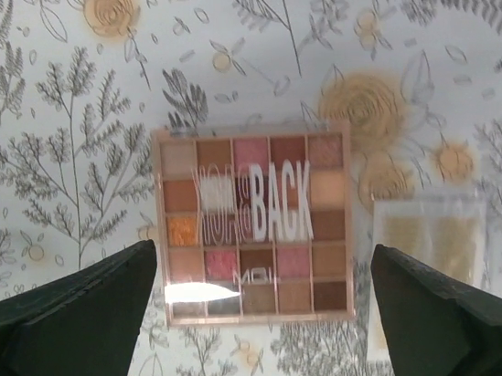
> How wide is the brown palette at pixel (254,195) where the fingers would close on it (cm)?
10.2
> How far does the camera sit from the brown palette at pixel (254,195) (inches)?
8.0
